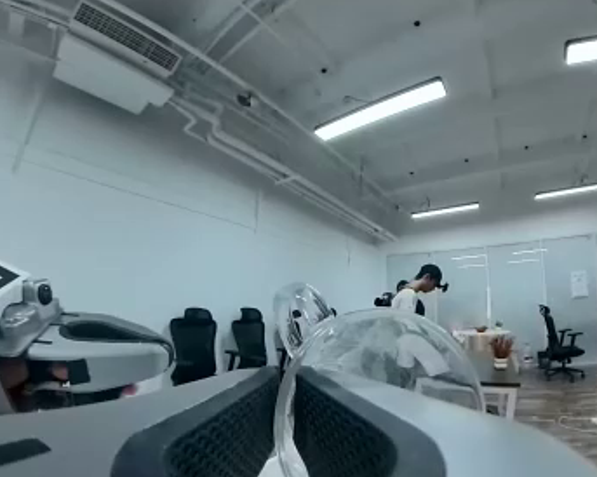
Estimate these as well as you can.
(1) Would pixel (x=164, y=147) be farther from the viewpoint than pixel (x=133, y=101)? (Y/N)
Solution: Y
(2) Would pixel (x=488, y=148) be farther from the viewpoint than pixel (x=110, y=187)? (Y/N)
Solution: Y
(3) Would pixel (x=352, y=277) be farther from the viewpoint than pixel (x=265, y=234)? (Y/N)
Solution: Y
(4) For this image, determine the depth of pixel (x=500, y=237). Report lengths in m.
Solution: 4.35
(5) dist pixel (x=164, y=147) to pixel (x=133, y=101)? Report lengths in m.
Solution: 0.60
